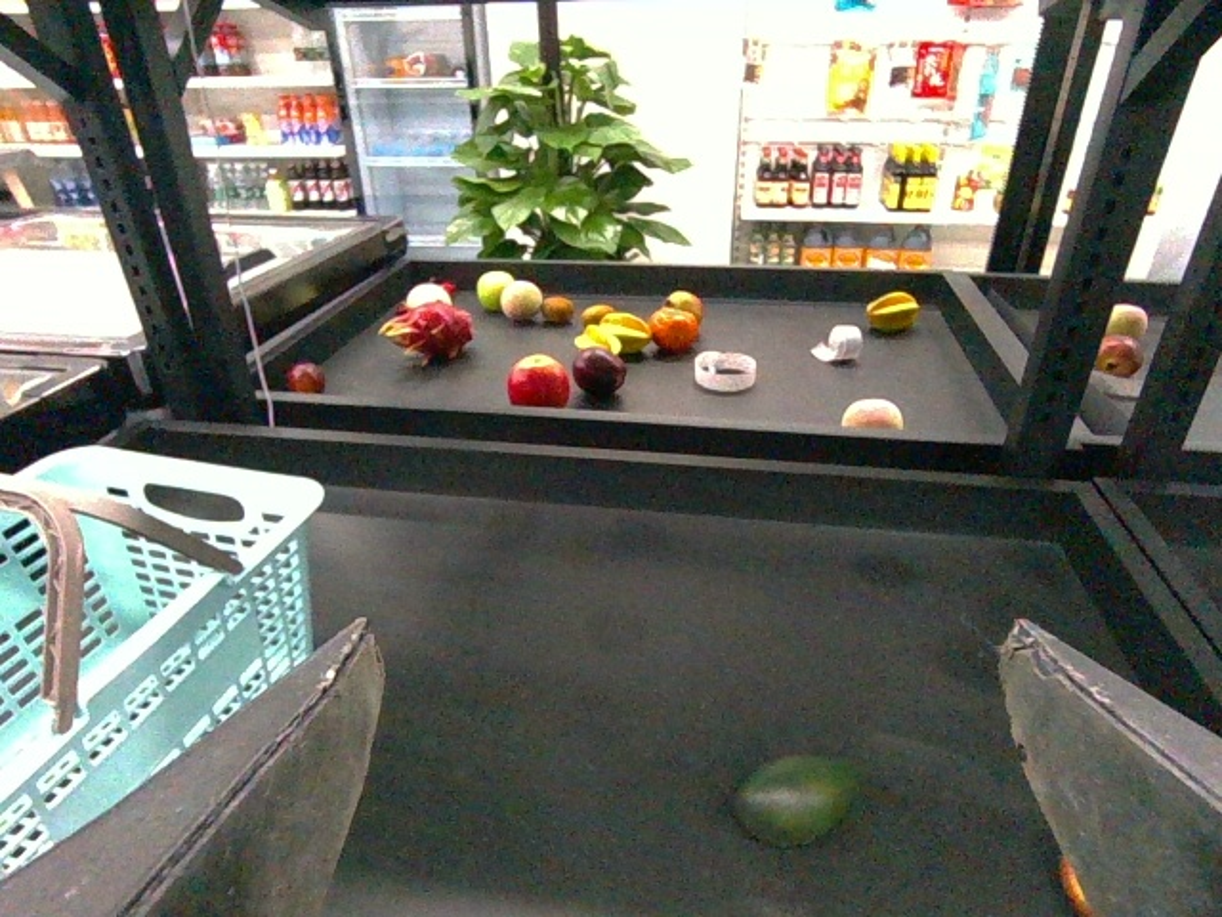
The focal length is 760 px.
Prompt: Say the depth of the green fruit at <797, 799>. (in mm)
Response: 533 mm.

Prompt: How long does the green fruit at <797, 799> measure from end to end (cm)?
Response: 9.5 cm.

